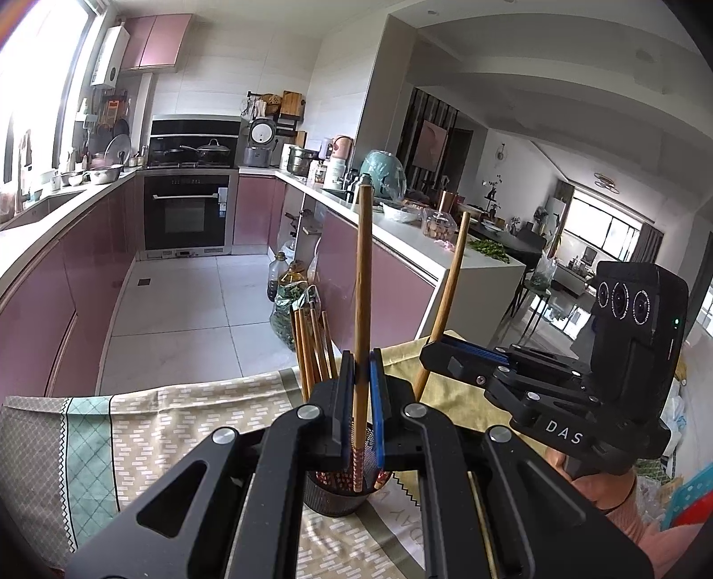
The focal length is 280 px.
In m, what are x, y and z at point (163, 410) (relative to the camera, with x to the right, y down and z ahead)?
(-0.259, 0.162, 0.276)

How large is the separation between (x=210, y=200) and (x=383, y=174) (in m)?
1.43

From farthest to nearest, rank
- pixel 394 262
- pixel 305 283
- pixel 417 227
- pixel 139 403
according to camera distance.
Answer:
pixel 305 283
pixel 417 227
pixel 394 262
pixel 139 403

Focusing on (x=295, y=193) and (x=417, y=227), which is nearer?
(x=417, y=227)

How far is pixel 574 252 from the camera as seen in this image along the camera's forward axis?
4.84m

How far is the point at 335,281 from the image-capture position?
1402 mm

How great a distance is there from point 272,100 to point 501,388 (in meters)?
2.92

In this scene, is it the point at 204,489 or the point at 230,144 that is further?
the point at 230,144

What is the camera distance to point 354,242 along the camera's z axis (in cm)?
120.4

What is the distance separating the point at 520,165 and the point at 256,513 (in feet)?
19.81

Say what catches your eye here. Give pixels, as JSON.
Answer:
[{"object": "mesh holder", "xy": [338, 495]}]

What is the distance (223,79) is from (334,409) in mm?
2972

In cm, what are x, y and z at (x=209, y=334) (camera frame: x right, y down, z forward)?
(-85.3, 26.2, 142.8)

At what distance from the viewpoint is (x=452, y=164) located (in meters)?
3.88

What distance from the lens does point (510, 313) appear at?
2712 millimetres

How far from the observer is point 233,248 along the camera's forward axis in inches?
90.90

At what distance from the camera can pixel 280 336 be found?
1.52 metres

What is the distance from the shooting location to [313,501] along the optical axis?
0.733 ft
